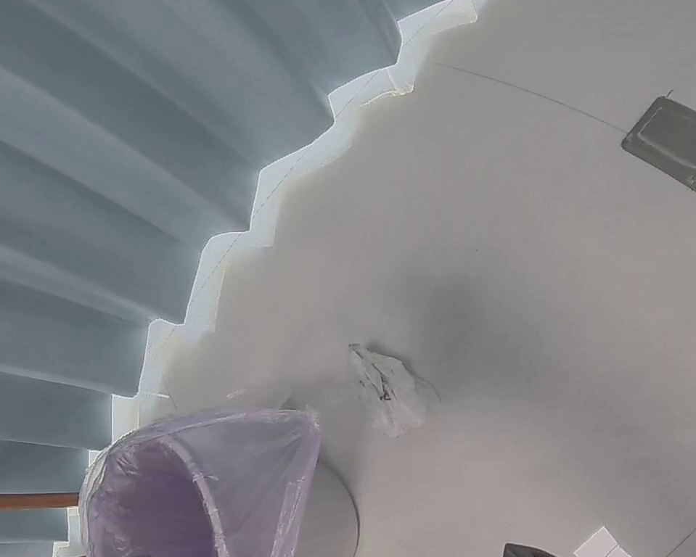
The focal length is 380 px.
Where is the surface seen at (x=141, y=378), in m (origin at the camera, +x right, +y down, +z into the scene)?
(-0.437, 0.192, 0.704)

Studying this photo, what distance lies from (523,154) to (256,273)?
0.467 metres

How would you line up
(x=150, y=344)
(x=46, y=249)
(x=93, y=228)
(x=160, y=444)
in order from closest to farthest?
(x=160, y=444)
(x=46, y=249)
(x=93, y=228)
(x=150, y=344)

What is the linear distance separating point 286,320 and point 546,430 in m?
0.403

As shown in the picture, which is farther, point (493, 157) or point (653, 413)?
point (493, 157)

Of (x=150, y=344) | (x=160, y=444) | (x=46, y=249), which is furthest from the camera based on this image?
(x=150, y=344)

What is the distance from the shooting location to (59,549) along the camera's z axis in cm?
69.0

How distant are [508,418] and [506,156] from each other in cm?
34.5

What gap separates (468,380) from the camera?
0.406m

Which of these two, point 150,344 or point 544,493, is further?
point 150,344

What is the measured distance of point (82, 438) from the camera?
2.130ft

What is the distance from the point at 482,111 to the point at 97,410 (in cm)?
94.1

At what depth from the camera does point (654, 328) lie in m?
0.324

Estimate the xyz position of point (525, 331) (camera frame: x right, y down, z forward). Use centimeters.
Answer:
(19.8, 5.2, 39.5)

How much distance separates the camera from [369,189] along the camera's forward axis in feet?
1.982

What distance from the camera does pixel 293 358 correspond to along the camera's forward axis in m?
0.552

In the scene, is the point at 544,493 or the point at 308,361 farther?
the point at 308,361

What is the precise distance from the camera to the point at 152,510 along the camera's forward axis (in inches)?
11.64

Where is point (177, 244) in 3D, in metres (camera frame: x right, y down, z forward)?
(-0.323, -0.076, 0.692)

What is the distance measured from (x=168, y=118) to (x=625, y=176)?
63.4cm

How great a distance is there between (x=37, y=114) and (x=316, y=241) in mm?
449

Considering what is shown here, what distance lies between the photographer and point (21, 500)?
42.3 centimetres

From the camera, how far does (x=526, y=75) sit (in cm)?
53.8
